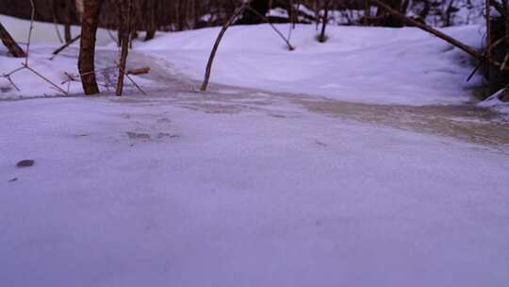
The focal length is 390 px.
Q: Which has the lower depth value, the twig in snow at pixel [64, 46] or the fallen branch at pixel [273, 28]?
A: The twig in snow, I think.
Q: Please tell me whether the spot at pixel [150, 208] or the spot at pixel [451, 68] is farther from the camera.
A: Farther: the spot at pixel [451, 68]
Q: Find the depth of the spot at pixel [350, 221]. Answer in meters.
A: Its depth is about 1.17 m.
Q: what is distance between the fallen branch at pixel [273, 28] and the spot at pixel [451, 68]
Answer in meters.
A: It comes to 1.84 m.
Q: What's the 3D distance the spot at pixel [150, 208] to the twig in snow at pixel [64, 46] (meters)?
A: Close to 2.13 m.
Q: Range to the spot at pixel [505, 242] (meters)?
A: Depth: 1.14 m.
